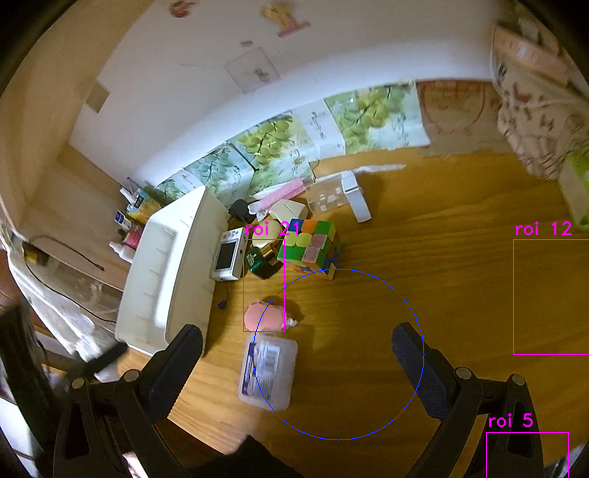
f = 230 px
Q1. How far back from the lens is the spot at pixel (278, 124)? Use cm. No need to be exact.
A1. 36

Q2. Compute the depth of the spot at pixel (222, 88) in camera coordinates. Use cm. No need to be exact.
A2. 29

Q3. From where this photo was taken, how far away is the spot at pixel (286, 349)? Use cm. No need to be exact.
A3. 24

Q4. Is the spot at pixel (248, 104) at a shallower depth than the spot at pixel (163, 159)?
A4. yes

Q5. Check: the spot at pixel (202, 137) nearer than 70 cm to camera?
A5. yes

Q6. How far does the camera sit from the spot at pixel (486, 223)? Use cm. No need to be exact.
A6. 21

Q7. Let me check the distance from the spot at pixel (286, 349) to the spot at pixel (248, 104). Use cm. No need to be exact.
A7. 39

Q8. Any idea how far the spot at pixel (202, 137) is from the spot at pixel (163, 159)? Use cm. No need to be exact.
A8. 14

